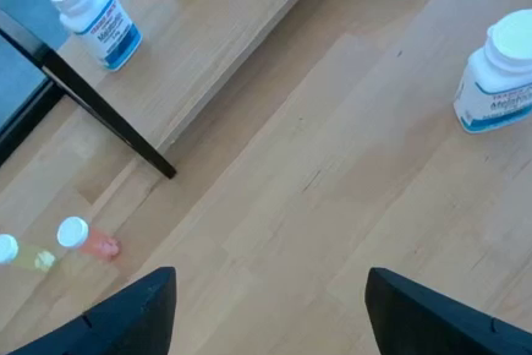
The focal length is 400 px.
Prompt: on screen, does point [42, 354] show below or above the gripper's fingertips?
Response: below

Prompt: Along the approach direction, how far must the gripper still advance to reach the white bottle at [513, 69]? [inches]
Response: 7.0 in

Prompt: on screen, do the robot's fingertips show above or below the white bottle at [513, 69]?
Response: below

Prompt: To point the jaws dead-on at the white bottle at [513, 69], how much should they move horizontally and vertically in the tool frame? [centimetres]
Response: right by 17.2 cm, then up by 6.2 cm

